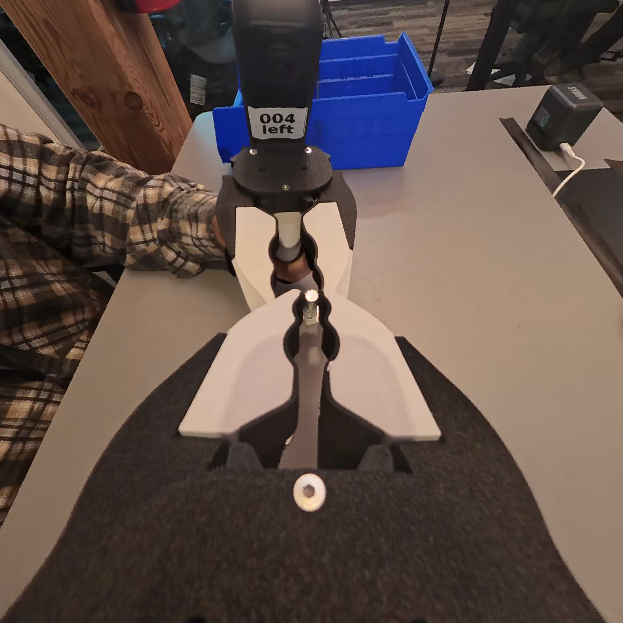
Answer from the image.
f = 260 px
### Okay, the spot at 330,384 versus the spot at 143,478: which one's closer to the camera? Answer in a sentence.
I'd say the spot at 143,478.

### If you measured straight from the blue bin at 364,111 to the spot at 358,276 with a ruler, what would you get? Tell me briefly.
Approximately 0.218 meters.

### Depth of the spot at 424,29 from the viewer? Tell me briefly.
2.821 meters.

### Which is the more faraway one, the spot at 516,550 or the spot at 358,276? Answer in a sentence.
The spot at 358,276 is further.

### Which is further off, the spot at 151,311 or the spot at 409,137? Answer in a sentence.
It would be the spot at 409,137.

